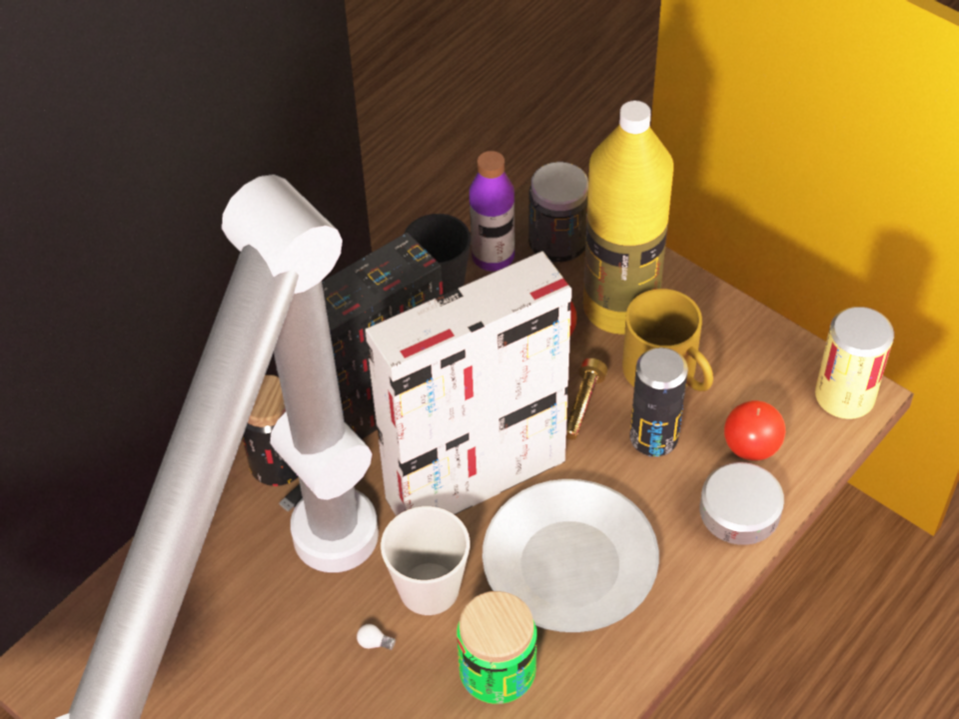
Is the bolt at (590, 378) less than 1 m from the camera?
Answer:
Nope
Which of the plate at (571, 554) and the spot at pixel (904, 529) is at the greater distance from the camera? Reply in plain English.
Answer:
Probably the spot at pixel (904, 529).
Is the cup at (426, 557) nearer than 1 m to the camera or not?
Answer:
Nope
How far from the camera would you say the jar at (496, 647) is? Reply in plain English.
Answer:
Its depth is about 1.58 m.
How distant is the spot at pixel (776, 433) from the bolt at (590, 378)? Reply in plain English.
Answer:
Estimated: 0.22 m.
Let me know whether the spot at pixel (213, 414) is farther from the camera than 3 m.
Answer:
Nope
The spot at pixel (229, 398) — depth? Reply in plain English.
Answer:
1.33 m, roughly.
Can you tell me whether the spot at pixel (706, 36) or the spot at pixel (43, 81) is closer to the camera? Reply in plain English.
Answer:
Pretty sure it's the spot at pixel (43, 81).
